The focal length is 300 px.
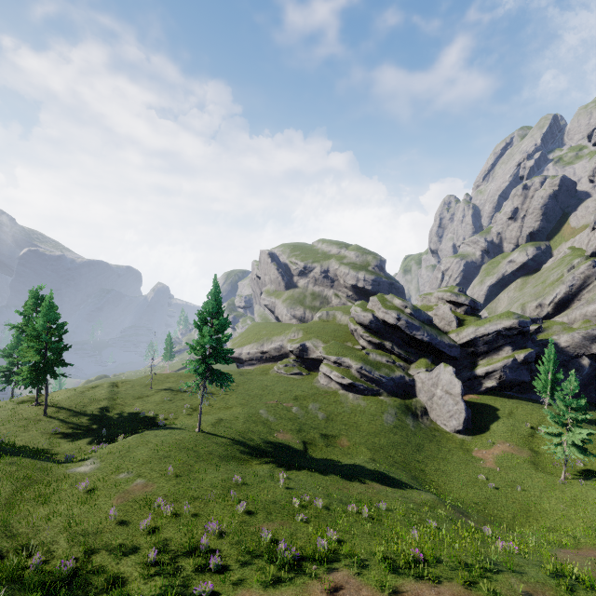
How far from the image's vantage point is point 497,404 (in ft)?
145

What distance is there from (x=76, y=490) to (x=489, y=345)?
54.1 m

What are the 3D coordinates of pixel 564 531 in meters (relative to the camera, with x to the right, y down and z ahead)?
(21.32, 18.64, 23.81)

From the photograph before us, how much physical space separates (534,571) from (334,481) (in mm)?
13756

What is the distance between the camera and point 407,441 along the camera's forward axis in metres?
37.2

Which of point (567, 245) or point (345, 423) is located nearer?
point (345, 423)

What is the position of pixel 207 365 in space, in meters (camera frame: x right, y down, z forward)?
(-8.66, 6.44, 28.44)

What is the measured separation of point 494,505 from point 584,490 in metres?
8.09

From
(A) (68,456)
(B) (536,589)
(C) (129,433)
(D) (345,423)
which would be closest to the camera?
(B) (536,589)

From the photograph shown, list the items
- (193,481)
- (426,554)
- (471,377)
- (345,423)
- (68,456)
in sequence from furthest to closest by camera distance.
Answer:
(471,377) → (345,423) → (68,456) → (193,481) → (426,554)

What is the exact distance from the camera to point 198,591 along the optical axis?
41.3 feet

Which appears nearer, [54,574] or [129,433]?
[54,574]

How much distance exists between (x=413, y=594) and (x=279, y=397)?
31080 millimetres

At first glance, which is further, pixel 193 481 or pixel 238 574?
pixel 193 481

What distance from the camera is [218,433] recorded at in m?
29.8

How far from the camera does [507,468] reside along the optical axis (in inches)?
1310

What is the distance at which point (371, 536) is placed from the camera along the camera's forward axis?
17547 millimetres

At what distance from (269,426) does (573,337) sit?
50.4 meters

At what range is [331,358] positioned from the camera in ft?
160

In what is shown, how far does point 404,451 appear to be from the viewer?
116 ft

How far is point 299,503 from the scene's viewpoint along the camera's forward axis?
2014 centimetres

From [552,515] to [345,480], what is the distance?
18591 millimetres

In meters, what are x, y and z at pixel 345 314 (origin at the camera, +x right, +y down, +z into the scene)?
(10.59, 3.60, 65.81)
